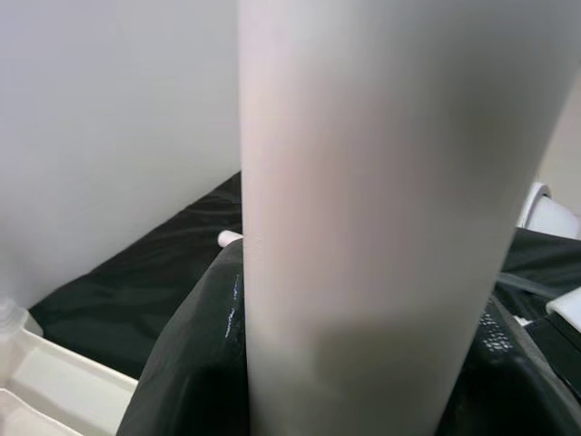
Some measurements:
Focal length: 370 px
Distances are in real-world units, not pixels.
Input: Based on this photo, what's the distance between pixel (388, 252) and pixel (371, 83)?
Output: 2.3 centimetres.
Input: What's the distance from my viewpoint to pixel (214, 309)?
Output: 6.3 centimetres.
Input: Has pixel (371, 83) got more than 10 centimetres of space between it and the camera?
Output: No.
